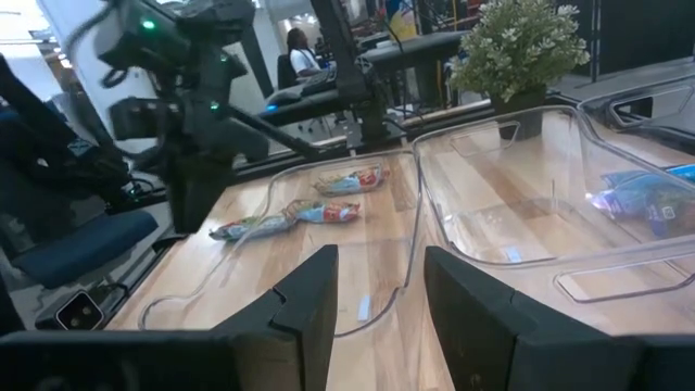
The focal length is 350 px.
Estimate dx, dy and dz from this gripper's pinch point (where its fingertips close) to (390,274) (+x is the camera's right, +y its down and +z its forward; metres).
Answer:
(0.033, 0.062, 0.256)

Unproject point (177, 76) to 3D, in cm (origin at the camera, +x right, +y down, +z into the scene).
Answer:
(-17.6, -12.4, 36.0)

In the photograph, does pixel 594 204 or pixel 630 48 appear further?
pixel 630 48

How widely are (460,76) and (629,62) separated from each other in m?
3.373

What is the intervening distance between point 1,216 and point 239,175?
4.415 ft

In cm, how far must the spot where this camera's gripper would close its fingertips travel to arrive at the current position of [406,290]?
24.4

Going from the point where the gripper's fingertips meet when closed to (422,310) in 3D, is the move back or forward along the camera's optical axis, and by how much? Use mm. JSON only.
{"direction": "forward", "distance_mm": 202}

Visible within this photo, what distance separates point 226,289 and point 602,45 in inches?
143.83

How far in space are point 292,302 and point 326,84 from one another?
1152 millimetres

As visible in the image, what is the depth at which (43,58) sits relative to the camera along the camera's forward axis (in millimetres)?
3341

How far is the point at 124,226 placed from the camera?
1452 millimetres

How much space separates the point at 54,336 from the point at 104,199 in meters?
0.883

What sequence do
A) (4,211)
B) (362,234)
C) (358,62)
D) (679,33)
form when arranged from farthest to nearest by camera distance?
(679,33) → (4,211) → (358,62) → (362,234)

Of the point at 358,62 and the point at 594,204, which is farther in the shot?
the point at 358,62

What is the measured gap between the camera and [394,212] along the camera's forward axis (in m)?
0.474

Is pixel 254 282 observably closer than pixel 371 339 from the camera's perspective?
No

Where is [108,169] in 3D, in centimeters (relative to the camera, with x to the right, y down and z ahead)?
(-50.9, -5.7, 74.0)

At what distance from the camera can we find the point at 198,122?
1.149ft

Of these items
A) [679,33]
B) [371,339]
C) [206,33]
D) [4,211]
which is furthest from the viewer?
[679,33]

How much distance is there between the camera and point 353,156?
2.319 feet

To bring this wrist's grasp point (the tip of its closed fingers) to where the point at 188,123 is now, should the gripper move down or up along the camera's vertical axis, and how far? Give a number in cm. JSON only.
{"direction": "up", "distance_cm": 9.1}

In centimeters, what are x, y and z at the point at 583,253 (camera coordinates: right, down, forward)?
(22.1, 5.3, 32.7)

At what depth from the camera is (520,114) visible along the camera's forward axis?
569 mm

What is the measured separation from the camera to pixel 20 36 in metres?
3.232

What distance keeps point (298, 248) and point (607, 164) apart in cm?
37.2

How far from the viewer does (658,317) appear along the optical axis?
24.9 cm

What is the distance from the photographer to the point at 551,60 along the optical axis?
0.525 meters
